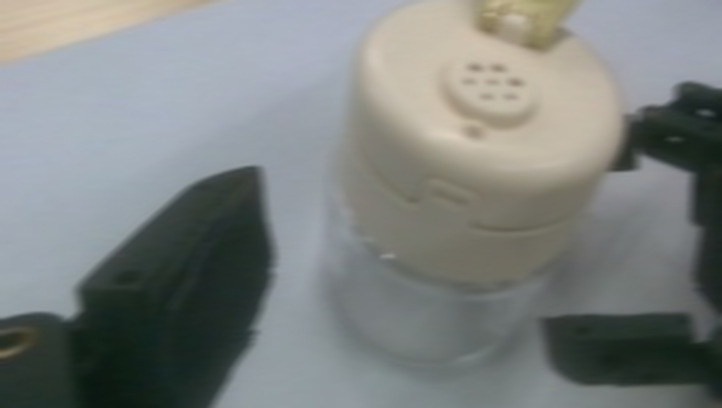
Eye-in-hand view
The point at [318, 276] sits 236 millimeters from the camera.
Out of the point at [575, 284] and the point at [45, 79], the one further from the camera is the point at [45, 79].
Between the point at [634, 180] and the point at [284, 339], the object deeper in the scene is the point at [634, 180].
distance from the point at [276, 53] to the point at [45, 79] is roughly 112 millimeters
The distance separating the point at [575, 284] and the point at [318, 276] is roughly 114 millimeters.
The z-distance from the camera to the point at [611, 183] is 290 millimeters.
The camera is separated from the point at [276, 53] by 319 millimeters.
